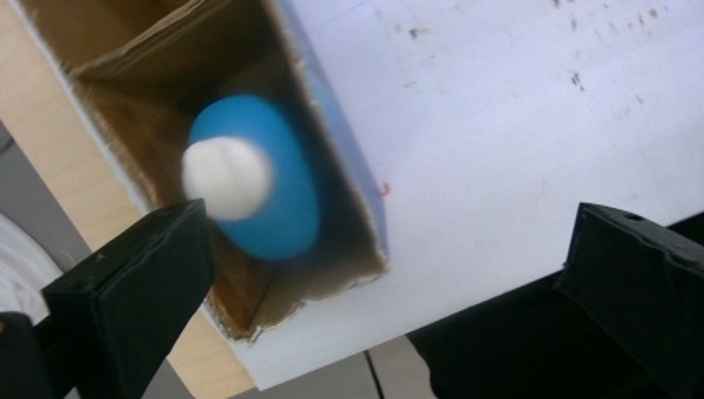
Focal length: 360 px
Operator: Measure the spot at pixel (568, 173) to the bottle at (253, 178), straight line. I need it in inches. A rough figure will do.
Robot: Around 12 inches.
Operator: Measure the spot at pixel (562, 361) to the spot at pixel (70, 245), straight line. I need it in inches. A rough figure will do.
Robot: Around 53 inches.
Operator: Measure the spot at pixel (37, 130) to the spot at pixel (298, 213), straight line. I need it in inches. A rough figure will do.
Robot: Around 14 inches.
